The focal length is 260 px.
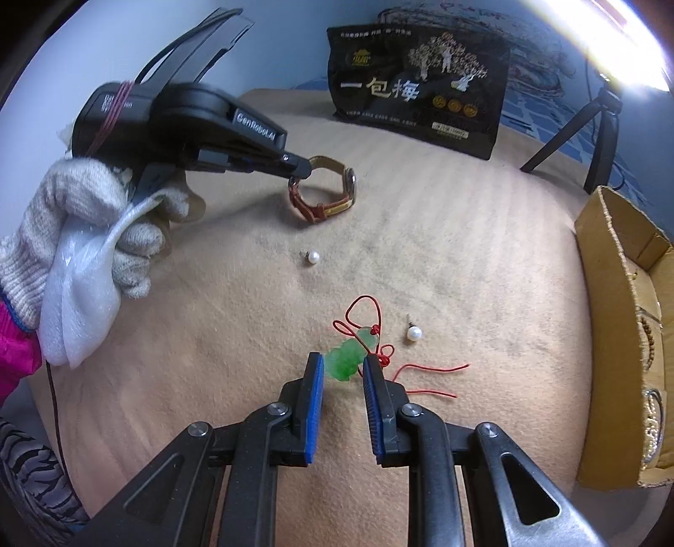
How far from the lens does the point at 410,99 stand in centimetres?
25.6

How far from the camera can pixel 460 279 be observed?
17.4 cm

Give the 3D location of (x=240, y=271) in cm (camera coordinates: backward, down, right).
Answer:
(-19.8, -1.7, -8.0)

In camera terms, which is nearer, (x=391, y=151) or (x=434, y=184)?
(x=434, y=184)

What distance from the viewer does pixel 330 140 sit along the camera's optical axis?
0.296m

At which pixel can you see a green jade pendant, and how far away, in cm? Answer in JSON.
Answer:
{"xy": [348, 358], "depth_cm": 13.2}

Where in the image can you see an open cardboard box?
(628,337)

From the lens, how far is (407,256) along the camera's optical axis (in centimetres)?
18.9

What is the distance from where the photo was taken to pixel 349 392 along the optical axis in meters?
0.144

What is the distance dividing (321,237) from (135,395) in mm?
208

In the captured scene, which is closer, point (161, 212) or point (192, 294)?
point (161, 212)

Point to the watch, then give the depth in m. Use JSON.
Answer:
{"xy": [327, 194], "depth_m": 0.236}

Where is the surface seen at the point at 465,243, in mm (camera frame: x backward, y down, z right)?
(-191, -40, 103)

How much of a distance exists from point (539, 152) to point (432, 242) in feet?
0.752

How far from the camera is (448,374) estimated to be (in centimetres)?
14.2

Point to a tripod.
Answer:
[603,151]

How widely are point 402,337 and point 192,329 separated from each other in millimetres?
153

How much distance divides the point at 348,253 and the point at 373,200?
65 mm

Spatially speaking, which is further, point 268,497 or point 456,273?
point 456,273

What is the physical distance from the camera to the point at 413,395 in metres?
0.138

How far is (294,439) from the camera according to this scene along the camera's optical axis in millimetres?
68
